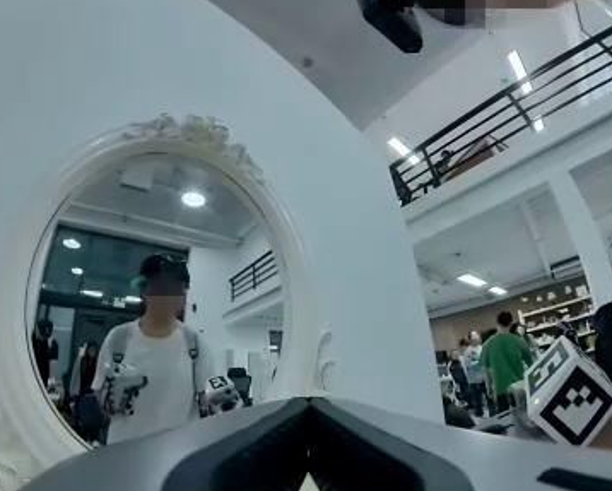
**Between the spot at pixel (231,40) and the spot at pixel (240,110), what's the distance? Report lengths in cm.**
44.6

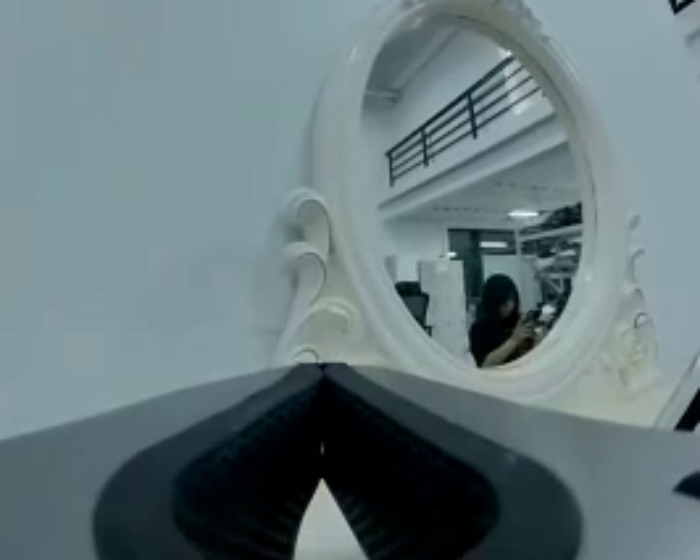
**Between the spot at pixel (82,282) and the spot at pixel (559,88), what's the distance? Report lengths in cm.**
82.8

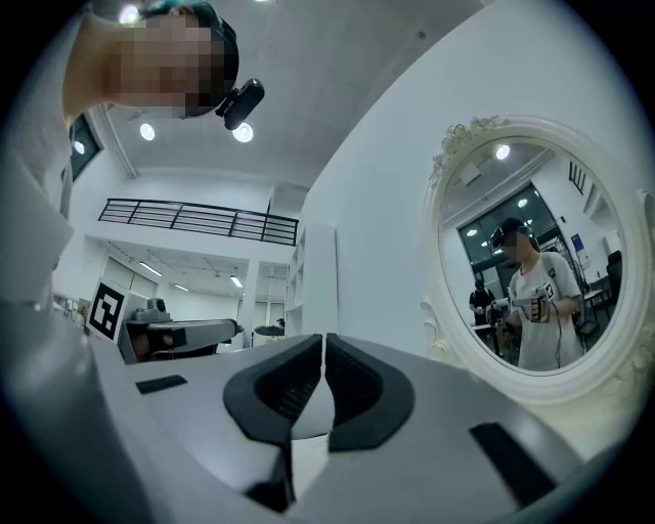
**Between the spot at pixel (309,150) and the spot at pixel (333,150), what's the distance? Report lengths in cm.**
64.6

